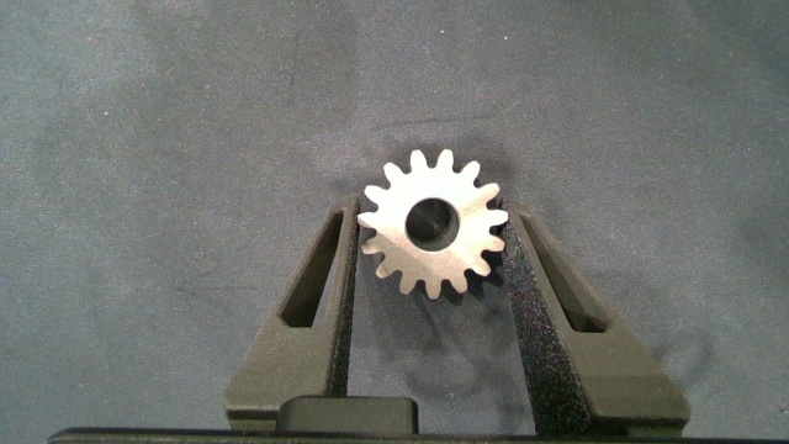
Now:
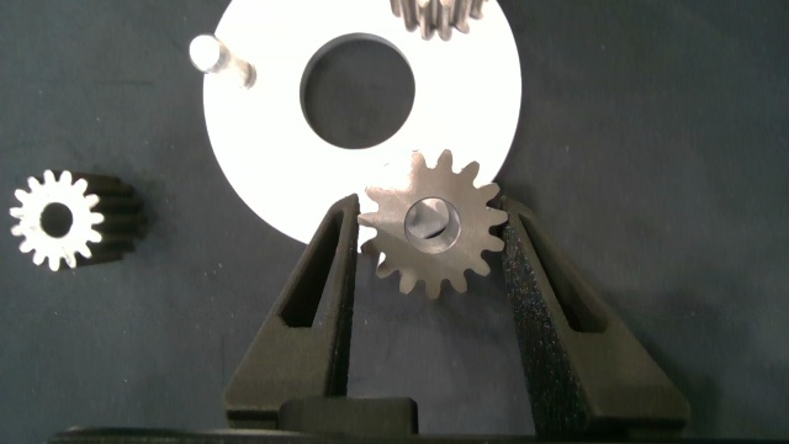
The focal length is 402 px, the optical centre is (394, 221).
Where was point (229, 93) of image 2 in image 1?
out of view
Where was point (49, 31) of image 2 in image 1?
out of view
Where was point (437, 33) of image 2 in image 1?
out of view
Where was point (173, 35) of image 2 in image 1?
out of view
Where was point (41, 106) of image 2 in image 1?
out of view
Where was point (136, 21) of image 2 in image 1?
out of view
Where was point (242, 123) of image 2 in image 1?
out of view
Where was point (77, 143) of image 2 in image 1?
out of view
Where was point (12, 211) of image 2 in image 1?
out of view
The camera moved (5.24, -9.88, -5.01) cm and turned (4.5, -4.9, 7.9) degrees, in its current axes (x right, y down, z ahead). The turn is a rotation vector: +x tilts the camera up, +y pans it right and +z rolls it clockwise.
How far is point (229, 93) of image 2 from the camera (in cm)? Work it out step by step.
Match in image 1: out of view, so can't triangulate
Estimated depth ≈ 17.7 cm
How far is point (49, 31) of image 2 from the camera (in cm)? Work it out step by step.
Match in image 1: out of view, so can't triangulate
Estimated depth ≈ 19.1 cm
